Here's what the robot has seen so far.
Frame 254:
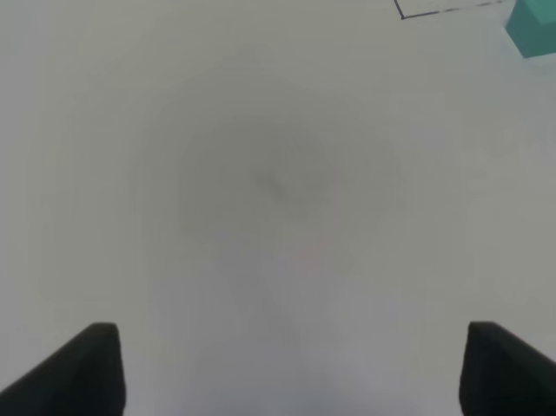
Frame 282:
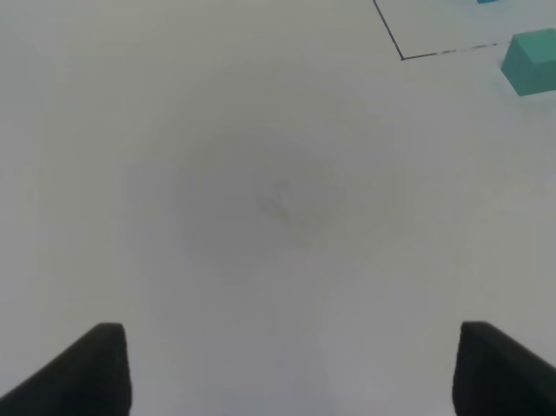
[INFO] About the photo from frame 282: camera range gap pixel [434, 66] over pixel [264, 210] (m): 0.086
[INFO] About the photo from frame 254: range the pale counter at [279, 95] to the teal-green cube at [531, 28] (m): 0.218
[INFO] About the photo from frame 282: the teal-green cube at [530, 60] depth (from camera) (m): 0.463
